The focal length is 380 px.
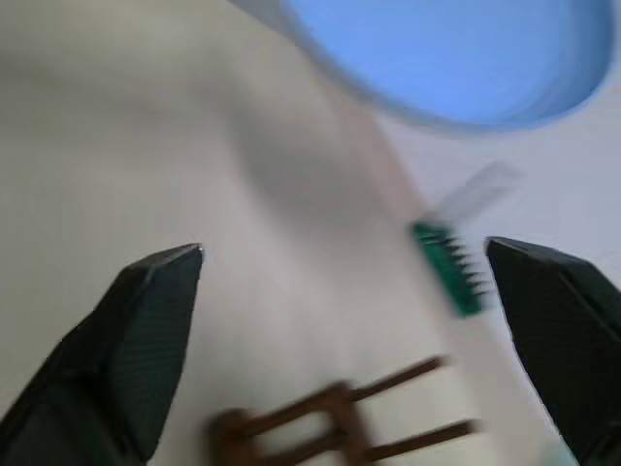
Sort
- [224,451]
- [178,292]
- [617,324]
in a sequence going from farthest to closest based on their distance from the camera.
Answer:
[224,451] > [178,292] > [617,324]

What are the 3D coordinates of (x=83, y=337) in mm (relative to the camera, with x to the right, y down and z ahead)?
(-35, 17, 61)

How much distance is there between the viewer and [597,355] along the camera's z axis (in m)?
0.06

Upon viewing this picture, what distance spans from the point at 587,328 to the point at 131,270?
8.2 cm

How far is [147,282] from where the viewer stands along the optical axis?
0.226ft

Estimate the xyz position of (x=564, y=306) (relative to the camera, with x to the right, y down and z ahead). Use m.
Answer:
(0.047, 0.013, 0.069)

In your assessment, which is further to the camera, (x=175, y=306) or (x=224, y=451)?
(x=224, y=451)

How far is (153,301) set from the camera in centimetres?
6.9

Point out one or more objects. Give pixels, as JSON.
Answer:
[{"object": "dark wooden dish rack", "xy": [320, 427]}]

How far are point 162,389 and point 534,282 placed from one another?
0.08 metres

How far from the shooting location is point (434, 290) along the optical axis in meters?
0.53

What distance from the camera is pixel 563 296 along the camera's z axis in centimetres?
6.9

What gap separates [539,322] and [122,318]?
7.9 cm

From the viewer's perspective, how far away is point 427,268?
1.825ft

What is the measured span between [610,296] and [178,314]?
0.08 meters

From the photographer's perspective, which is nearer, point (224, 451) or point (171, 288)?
point (171, 288)

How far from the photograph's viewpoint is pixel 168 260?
0.08 meters

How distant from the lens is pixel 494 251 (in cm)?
9.7
